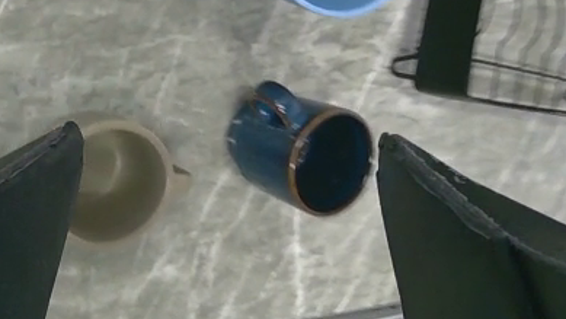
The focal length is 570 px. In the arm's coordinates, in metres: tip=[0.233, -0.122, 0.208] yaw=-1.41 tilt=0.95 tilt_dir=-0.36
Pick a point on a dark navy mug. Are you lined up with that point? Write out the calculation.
Dark navy mug: pixel (316, 165)
Spot straight below the gripper: (37, 78)
Error right in the picture ~ 0.160 m
Error up in the picture ~ -0.060 m
Picture right, in the arm's axes = (cos(yaw), sin(yaw)) = (cos(-1.41), sin(-1.41)) = (0.160, -0.987)
Picture up, in the arm's axes = (-sin(yaw), cos(yaw)) = (0.987, 0.160)
Move = error right * picture right + error up * picture up = 0.160 * (0.160, -0.987) + (-0.060) * (0.987, 0.160) = (-0.034, -0.168) m
Target = tip + move = (0.233, -0.122) + (-0.034, -0.168) = (0.199, -0.290) m
Distance to move = sqrt((-0.034)**2 + (-0.168)**2) = 0.171 m
Lined up (within 0.02 m)? 0.171 >= 0.02, so no
